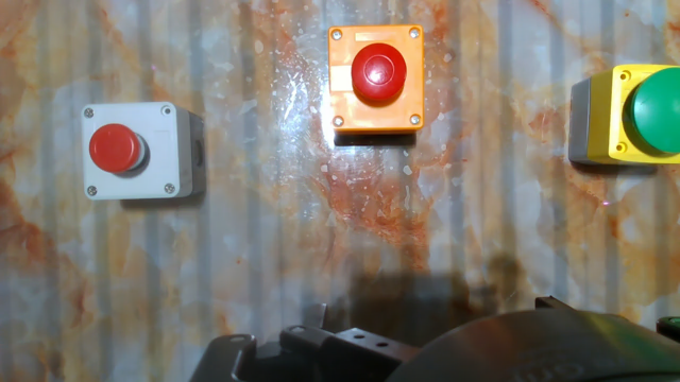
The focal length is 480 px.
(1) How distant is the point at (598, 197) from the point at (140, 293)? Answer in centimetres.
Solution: 41.8 cm
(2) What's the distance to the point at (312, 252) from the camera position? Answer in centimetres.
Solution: 43.1 cm
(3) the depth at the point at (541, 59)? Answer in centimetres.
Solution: 42.6 cm
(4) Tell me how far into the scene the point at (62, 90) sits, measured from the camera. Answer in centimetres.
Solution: 42.9 cm
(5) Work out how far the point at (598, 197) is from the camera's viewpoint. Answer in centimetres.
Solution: 42.9 cm
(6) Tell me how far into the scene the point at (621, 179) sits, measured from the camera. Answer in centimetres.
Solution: 42.9 cm
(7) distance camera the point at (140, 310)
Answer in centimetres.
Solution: 43.3 cm
